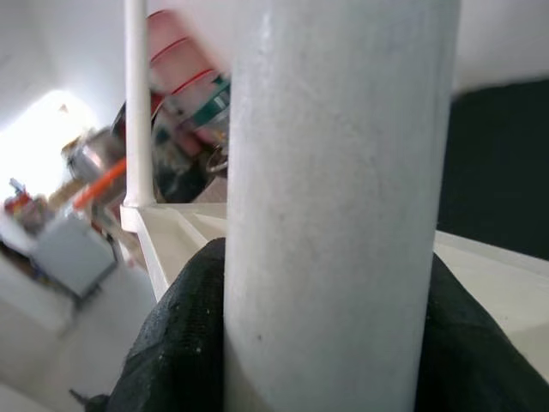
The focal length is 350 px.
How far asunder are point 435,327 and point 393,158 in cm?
3.1

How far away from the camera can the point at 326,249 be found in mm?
55

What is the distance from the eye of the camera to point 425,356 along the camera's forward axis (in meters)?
0.062

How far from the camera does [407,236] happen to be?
5.8 cm

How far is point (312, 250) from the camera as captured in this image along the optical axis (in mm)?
55

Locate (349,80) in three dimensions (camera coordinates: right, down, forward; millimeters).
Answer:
(11, -20, 55)

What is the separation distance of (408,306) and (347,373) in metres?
0.015

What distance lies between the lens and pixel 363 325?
0.182ft

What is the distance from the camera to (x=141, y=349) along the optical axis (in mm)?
59

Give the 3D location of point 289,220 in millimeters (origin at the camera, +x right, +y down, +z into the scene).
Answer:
(1, 2, 56)

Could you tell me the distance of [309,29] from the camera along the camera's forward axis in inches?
2.19

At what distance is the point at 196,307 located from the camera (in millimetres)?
64

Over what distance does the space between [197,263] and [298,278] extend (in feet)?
0.097

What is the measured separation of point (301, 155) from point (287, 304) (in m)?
0.024

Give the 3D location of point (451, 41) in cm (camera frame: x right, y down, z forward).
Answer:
(2.9, -2.8, 6.0)

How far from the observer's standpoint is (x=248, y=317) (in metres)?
0.059

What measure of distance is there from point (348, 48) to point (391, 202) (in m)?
0.025

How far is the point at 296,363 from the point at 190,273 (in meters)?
0.029
